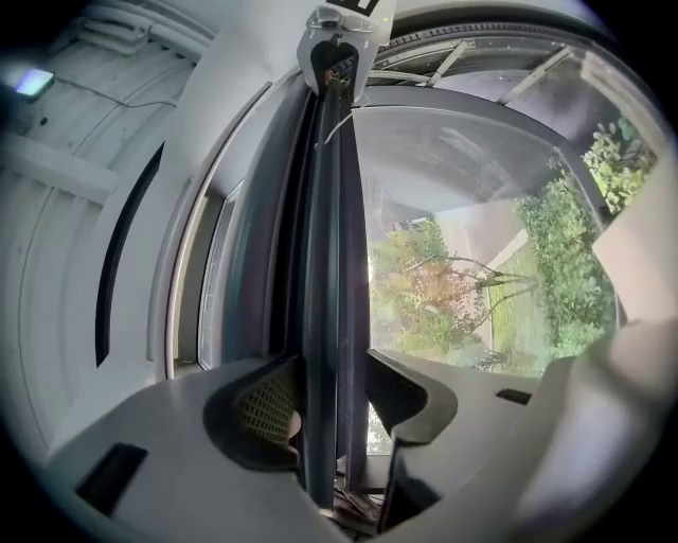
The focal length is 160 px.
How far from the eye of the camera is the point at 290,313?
0.102 metres

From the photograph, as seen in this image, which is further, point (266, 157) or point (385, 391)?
point (266, 157)

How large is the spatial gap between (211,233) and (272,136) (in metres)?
0.719

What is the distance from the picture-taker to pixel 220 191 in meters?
0.609

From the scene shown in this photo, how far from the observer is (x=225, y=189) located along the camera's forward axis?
60.4 centimetres

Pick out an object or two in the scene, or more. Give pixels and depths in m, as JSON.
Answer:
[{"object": "bar", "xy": [328, 233], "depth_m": 0.110}]

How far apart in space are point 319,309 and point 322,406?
65 mm

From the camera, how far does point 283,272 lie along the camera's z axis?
4.19 inches

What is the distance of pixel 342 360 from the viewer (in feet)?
0.311

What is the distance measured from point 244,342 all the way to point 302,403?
55 mm

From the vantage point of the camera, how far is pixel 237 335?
0.275 feet

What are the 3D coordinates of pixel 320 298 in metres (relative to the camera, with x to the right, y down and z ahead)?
(-0.011, 0.018, 0.103)

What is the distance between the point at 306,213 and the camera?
0.114m

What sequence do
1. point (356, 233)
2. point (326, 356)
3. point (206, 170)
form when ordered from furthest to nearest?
point (206, 170) > point (356, 233) > point (326, 356)

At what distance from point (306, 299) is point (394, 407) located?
80mm

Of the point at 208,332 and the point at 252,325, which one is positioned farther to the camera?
the point at 208,332

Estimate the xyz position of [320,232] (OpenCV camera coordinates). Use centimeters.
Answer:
(-1.2, -2.7, 11.0)

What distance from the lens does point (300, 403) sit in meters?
0.086
